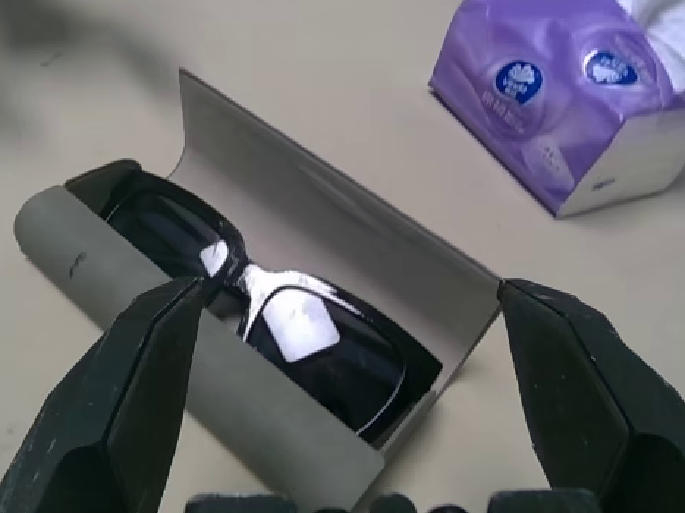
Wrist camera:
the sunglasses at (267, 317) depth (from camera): 19.3 cm.
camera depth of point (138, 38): 32.4 cm.
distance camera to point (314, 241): 24.0 cm.
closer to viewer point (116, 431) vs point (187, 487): Point (116, 431).
